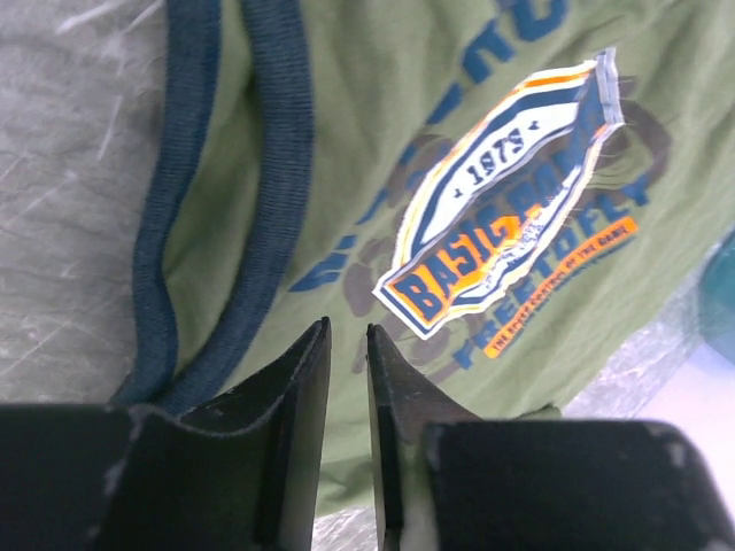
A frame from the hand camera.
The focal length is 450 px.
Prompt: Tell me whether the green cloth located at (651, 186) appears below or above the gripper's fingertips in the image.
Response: above

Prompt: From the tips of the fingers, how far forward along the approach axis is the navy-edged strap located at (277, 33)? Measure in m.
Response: 0.052

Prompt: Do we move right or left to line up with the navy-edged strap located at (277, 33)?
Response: left

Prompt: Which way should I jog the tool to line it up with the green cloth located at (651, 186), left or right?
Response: right

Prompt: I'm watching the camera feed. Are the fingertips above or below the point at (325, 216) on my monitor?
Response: below

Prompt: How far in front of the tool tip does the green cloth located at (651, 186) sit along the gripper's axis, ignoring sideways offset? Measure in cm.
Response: 15.1

